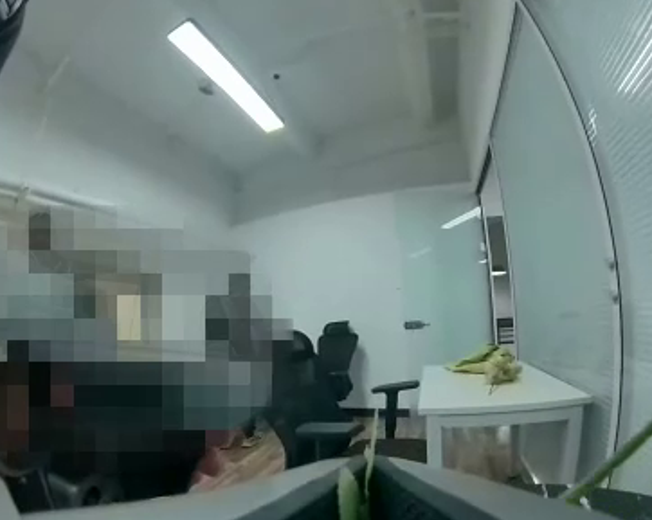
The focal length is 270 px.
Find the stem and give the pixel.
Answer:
[634, 443]

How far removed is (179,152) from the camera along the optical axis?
10.427ft

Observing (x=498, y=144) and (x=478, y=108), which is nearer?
(x=498, y=144)

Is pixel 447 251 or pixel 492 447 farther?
pixel 447 251

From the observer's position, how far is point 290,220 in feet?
11.579

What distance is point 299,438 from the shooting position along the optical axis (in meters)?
0.758

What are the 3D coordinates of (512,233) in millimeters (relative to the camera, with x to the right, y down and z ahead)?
(1176, -224, 1535)

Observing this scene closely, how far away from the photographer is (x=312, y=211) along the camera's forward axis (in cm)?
343.1

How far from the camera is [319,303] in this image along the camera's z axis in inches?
123.11

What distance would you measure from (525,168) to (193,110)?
313.6 cm

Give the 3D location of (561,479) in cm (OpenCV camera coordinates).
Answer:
(85.7, 76.5, 55.6)

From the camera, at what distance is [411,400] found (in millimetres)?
2543

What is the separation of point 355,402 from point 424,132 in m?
3.267

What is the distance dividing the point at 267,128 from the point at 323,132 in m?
1.181

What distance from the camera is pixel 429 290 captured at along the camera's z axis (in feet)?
8.744

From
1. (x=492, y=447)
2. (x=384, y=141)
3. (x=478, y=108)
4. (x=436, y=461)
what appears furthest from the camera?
(x=384, y=141)

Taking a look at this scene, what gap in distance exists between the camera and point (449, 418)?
29.34 inches

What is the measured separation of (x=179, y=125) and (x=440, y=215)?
10.085 ft
